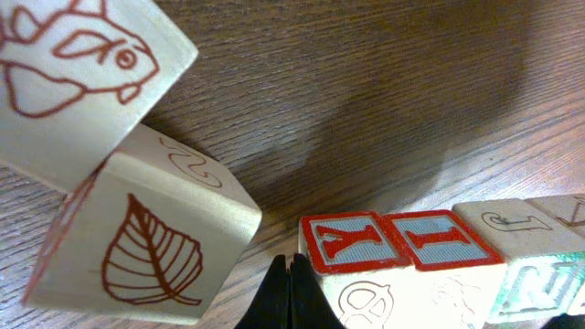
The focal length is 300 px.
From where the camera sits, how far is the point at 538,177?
0.200m

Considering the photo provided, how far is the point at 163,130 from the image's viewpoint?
0.252ft

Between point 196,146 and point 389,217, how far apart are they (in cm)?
7.0

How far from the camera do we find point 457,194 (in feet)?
0.516

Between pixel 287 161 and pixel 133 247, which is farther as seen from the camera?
pixel 287 161

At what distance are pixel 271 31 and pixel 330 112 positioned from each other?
0.033 m

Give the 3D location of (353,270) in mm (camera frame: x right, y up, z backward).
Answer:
(16, -29, -82)

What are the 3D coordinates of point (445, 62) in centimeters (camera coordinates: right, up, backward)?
(6.1, 4.1, -11.8)

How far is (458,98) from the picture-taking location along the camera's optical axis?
130mm

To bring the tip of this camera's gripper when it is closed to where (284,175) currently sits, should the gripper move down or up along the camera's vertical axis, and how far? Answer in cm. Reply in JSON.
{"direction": "up", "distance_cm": 3.0}

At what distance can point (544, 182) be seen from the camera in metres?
0.207

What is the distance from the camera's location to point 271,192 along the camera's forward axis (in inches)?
3.92

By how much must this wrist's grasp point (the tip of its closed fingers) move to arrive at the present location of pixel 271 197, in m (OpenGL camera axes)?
(-0.007, 0.023, -0.005)

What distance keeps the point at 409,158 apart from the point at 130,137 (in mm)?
107

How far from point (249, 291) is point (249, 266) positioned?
0.012m

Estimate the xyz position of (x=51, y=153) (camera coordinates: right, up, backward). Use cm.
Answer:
(-3.5, 0.2, -4.2)

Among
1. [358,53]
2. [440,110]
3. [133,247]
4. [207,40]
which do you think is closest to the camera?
[133,247]

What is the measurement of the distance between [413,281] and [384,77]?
0.068 m

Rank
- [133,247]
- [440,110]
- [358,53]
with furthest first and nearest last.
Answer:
[440,110]
[358,53]
[133,247]

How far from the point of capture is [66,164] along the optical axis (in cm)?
4.3

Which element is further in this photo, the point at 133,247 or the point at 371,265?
the point at 371,265

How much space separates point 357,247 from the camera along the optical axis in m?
0.090

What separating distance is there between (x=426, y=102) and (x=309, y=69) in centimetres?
5.8

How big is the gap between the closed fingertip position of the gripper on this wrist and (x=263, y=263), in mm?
17

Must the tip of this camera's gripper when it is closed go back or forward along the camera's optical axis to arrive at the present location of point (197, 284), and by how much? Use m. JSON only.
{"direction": "back", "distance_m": 0.036}

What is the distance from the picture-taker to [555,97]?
17.2 cm

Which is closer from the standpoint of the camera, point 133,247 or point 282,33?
point 133,247
